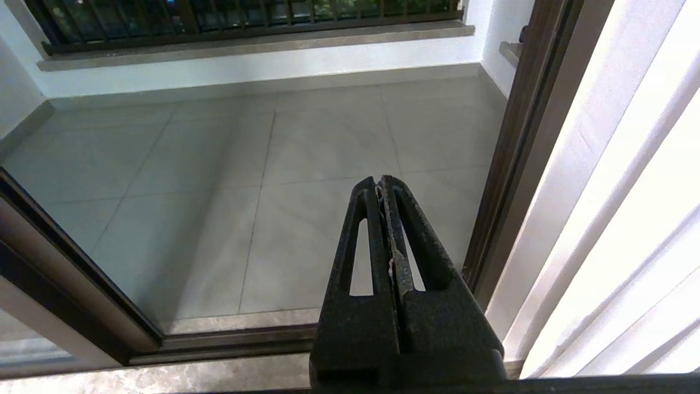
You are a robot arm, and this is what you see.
(1) Is the distance from the camera to point (x=318, y=168) smaller than the distance from the camera to point (x=380, y=46)? Answer yes or no.
Solution: yes
(2) Tell me the distance between the camera and point (x=248, y=79). Reply in plain English.
Solution: About 215.9 centimeters from the camera.
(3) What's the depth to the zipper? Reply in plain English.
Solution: I can't tell, because I don't see any zipper.
(4) Where in the image do you see a pale curtain, and how far from the camera (in cm)?
Solution: (x=629, y=191), 42.6 centimeters
